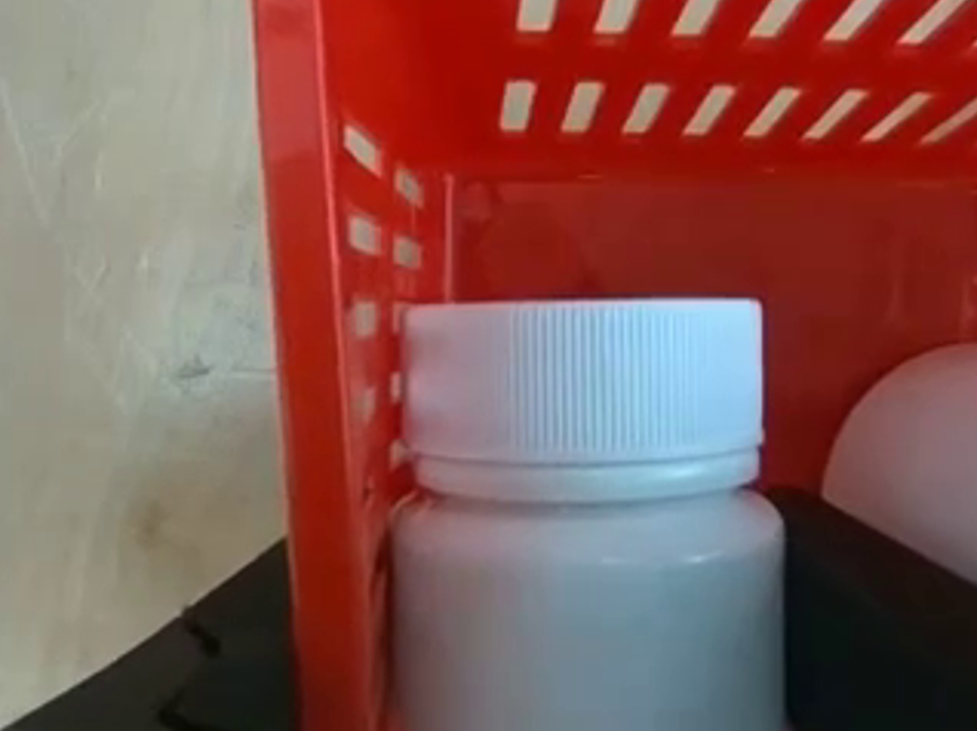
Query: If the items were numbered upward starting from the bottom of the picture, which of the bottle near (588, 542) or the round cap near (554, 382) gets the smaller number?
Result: the bottle
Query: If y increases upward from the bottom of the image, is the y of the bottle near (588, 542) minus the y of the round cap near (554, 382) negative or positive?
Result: negative
